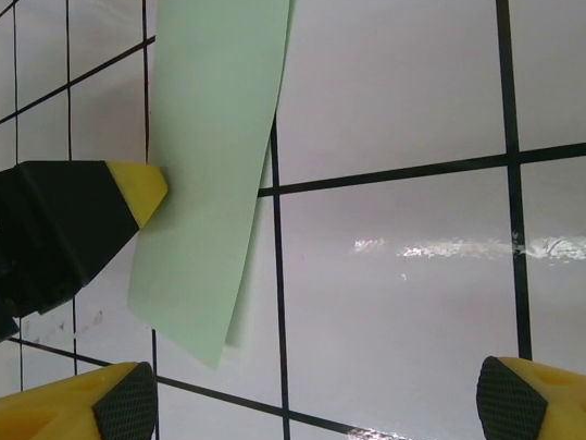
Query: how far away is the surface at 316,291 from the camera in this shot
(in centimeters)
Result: 18.2 cm.
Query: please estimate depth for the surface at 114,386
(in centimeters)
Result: Around 7.8 cm.
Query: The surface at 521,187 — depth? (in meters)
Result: Looks like 0.133 m.
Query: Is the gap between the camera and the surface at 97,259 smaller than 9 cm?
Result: nope
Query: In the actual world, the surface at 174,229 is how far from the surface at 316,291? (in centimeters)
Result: Approximately 10.1 cm.
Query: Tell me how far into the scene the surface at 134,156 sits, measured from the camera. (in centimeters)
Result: 26.9 cm.
